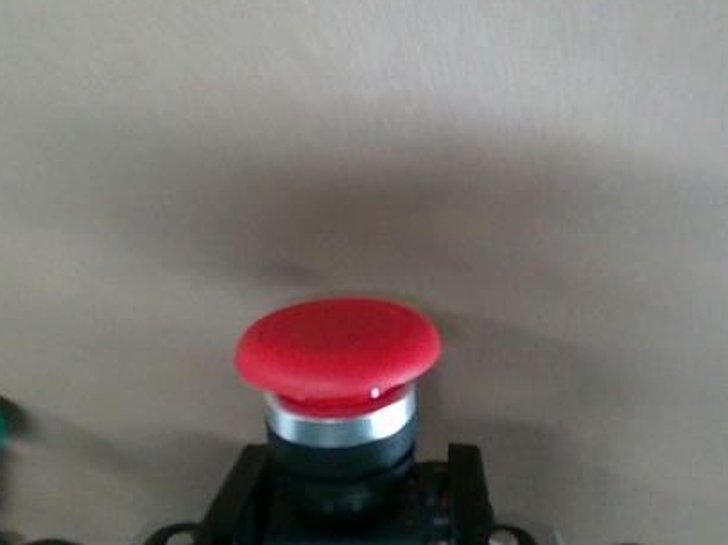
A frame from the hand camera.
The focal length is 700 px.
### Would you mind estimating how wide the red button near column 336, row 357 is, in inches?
1.5 inches

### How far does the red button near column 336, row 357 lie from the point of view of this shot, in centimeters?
12.6 centimeters

